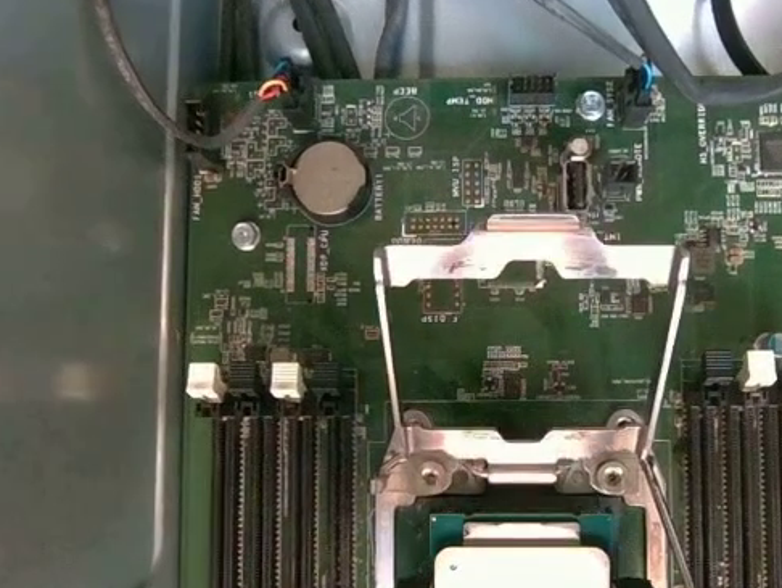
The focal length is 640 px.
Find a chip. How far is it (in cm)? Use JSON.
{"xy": [779, 145], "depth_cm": 17.4}
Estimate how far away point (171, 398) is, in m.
0.166
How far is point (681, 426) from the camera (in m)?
0.168
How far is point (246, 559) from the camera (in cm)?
16.6
